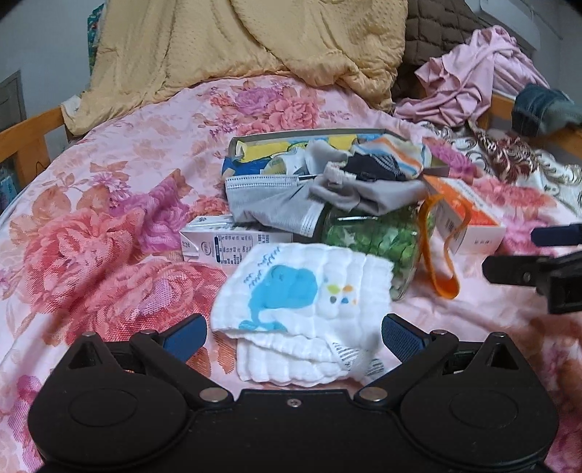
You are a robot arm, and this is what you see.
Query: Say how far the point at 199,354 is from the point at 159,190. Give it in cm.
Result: 21.6 cm.
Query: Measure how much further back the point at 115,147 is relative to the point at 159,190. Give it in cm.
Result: 5.4 cm.
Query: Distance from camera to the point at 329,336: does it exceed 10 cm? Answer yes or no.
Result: Yes.
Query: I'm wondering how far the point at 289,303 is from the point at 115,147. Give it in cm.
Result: 39.3 cm.
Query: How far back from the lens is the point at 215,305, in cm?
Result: 16.9 cm.
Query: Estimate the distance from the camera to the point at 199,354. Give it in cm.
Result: 16.9 cm.
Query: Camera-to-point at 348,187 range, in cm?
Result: 22.2 cm.
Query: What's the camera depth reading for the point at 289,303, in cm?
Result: 17.6 cm.
